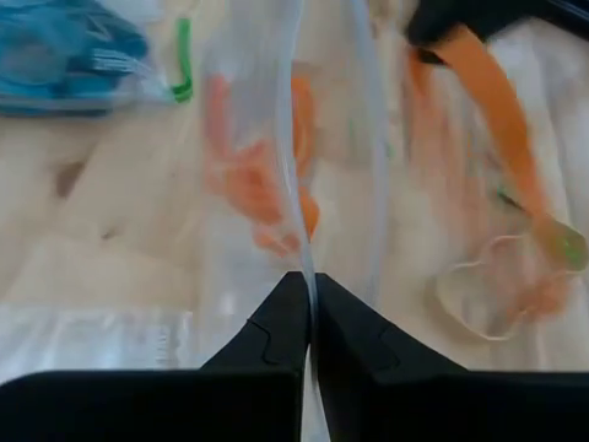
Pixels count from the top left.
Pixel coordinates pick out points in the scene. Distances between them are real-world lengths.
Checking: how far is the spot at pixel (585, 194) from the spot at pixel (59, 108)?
16.8 inches
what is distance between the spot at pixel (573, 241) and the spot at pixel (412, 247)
5.7 inches
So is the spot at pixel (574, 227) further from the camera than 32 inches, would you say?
nope
